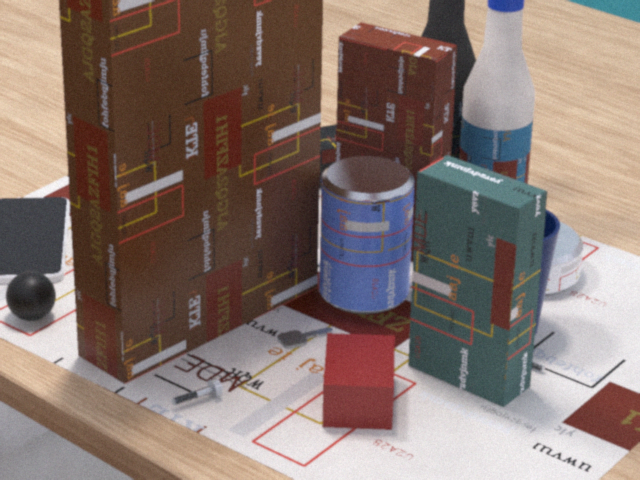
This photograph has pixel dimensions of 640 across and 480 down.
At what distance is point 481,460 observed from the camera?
130.5 cm

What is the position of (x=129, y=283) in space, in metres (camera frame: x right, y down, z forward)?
(-0.140, 0.032, 1.346)

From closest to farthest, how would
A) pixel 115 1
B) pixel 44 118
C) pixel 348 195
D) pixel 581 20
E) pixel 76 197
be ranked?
pixel 115 1, pixel 76 197, pixel 348 195, pixel 44 118, pixel 581 20

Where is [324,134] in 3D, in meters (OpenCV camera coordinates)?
(0.004, -0.097, 1.681)

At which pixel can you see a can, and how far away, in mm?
(366,234), 1439 mm

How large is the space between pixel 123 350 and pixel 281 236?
0.17 meters

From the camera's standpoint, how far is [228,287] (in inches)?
56.30

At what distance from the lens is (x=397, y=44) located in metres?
1.48

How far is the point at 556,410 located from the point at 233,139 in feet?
1.03

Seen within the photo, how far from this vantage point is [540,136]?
1.78 m

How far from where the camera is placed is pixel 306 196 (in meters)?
1.46

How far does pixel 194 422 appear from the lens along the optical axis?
134.0 cm

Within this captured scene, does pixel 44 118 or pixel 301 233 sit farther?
pixel 44 118

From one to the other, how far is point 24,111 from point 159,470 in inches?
24.13

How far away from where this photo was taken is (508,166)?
5.042 ft

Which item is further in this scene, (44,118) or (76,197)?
(44,118)

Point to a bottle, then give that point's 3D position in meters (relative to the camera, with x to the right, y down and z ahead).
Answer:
(499,97), at (0.148, -0.118, 1.507)

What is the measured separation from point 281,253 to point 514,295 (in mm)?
226

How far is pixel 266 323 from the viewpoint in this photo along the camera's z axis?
1464 millimetres
